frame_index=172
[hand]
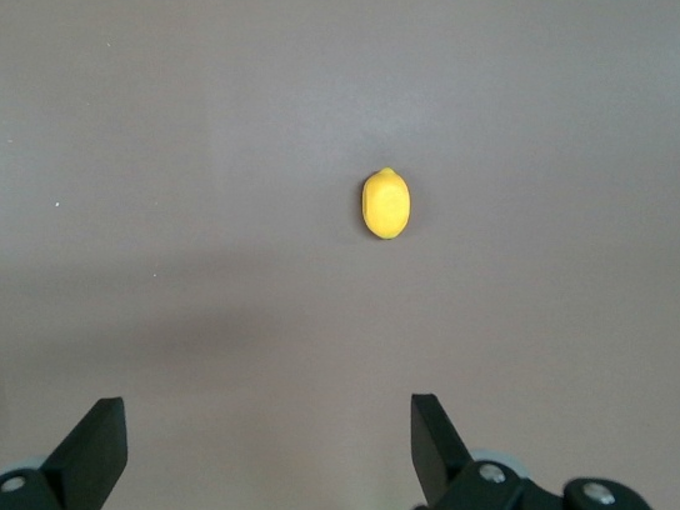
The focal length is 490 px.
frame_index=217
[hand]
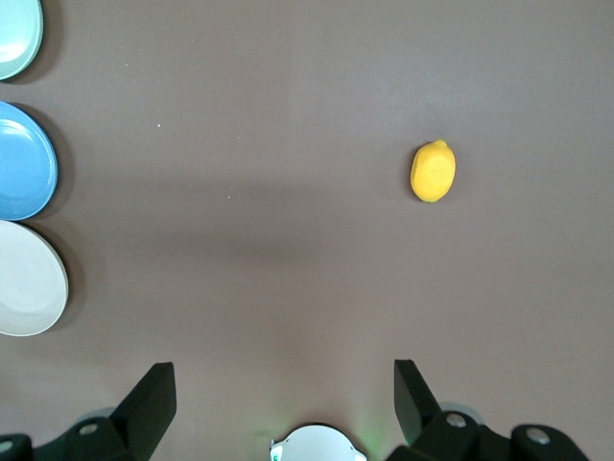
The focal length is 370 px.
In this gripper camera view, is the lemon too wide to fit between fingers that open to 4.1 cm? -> yes
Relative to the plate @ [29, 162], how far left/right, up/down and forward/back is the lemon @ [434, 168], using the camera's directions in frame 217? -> 64.6 cm to the right, 2.6 cm down and 9.2 cm back
